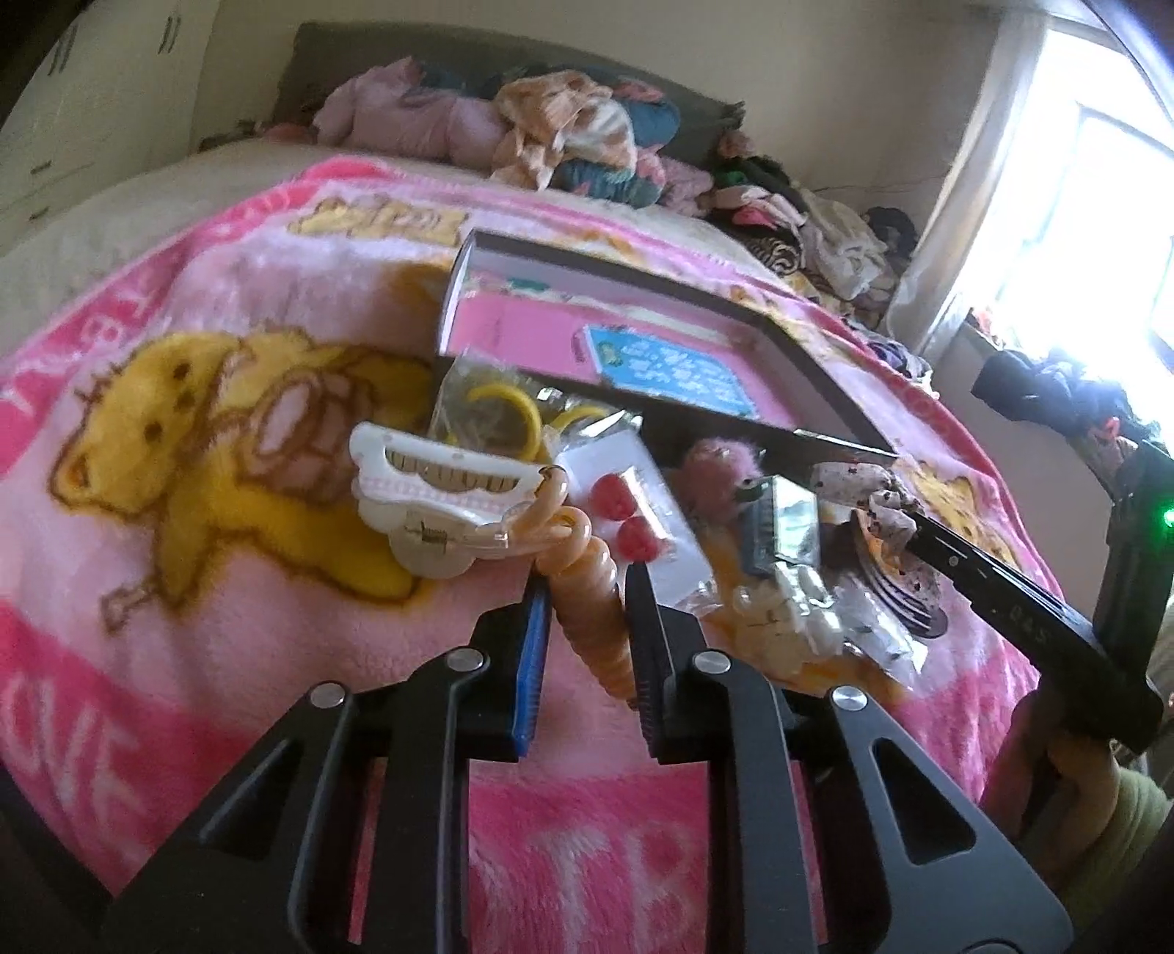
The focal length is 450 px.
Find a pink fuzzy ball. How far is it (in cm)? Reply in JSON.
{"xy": [715, 465], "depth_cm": 19.2}
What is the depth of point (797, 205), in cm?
152.9
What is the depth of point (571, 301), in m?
0.355
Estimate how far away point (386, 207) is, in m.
0.457
